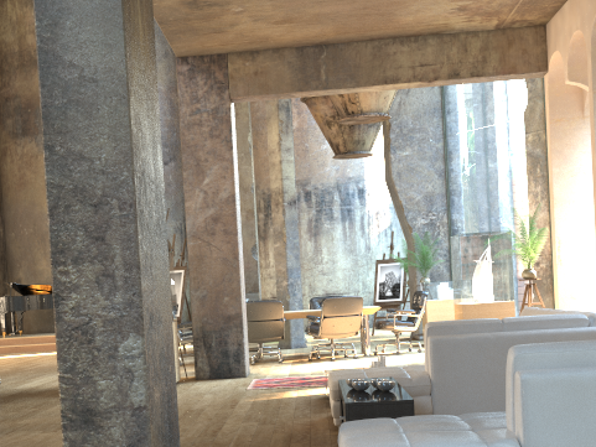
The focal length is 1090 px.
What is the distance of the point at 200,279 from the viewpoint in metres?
13.0

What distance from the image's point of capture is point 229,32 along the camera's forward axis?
12155 millimetres

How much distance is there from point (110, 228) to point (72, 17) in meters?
1.04

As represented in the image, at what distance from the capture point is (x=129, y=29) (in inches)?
217

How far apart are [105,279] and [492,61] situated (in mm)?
8668

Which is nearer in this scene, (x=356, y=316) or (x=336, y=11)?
(x=336, y=11)

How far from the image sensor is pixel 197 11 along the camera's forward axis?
439 inches

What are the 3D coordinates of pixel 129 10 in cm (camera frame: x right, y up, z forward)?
(-85, 106, 555)

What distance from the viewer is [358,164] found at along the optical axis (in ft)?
87.9

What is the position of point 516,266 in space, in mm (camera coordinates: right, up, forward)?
(5544, -1154, 28665)

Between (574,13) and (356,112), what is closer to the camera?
(574,13)

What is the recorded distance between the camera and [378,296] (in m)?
22.4

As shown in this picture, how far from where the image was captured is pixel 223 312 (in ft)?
42.5

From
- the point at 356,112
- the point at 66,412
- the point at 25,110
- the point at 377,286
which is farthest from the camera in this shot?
the point at 25,110

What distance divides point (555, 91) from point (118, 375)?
9.01 metres

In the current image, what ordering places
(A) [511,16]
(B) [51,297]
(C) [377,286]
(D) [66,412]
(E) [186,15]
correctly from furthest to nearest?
(B) [51,297] → (C) [377,286] → (A) [511,16] → (E) [186,15] → (D) [66,412]

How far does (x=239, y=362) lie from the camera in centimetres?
1291

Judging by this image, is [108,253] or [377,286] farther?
[377,286]

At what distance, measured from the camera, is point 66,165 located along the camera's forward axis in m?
5.33

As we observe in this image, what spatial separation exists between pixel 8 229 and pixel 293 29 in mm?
17349

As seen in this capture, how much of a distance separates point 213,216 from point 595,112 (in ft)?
14.5

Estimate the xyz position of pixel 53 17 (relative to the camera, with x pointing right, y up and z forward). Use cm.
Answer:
(-120, 100, 537)

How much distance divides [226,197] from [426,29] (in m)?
2.95
